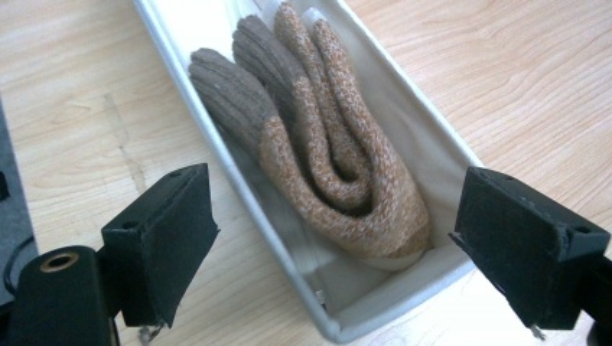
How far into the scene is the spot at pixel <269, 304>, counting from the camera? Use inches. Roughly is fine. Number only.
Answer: 9
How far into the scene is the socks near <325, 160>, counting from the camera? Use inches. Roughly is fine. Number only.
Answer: 6
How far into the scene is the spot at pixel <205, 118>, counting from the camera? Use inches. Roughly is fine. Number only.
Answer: 6
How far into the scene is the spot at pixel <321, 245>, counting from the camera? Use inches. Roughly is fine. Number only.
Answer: 9
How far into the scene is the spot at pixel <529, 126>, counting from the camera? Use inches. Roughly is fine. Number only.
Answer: 11
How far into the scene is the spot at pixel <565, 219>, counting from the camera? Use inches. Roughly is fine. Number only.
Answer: 3
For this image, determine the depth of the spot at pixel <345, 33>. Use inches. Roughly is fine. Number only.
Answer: 7
